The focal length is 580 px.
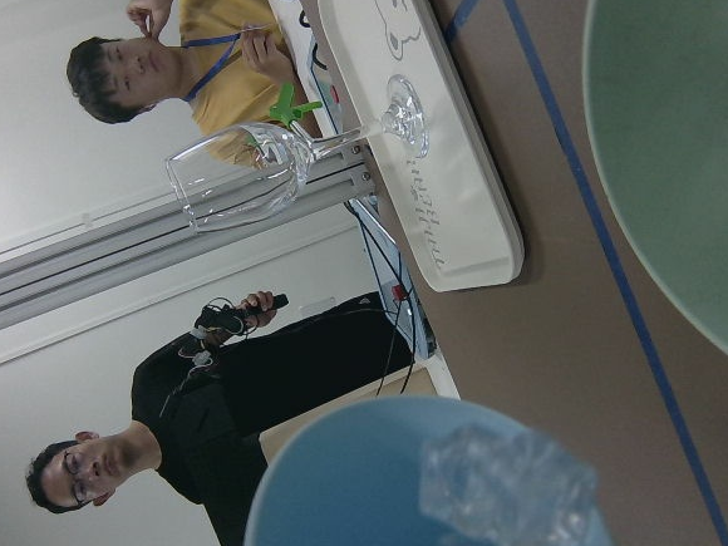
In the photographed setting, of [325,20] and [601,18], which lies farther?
[325,20]

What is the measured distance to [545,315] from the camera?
15.38 inches

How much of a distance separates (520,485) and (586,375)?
20.1cm

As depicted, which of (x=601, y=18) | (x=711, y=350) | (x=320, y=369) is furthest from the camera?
(x=320, y=369)

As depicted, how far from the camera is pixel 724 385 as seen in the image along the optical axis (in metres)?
0.252

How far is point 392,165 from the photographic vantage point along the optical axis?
57.2 centimetres

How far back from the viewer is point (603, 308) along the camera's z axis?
1.051 feet

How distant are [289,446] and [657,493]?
0.843 ft

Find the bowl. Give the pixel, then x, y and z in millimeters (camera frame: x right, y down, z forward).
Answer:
(697, 162), at (102, -34, 178)

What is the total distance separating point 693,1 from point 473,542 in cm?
17.6

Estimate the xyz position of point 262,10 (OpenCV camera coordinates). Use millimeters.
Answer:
(-242, -630, 1409)

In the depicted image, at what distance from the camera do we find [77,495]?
156.9 cm

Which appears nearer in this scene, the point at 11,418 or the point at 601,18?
the point at 601,18

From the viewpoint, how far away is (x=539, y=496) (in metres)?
0.186

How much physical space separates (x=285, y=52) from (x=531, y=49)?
1.171 m

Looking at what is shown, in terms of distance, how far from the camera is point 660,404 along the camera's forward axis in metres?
0.304

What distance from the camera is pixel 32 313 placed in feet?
1.953

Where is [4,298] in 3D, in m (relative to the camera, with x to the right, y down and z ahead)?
(-0.358, 0.025, 0.584)
